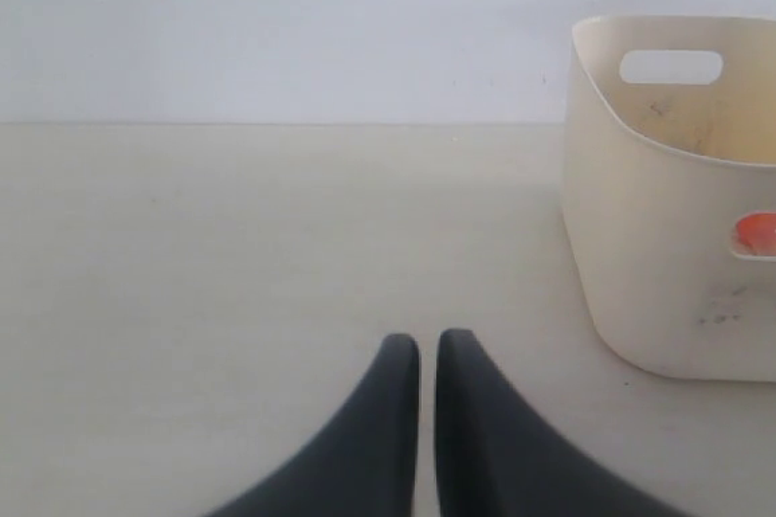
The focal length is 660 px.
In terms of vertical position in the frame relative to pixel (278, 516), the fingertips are further up.
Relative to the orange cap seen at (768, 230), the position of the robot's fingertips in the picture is lower.
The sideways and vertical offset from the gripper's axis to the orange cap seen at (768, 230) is 24.0 cm right and 9.2 cm down.
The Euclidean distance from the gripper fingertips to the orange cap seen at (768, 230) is 42.9 cm.
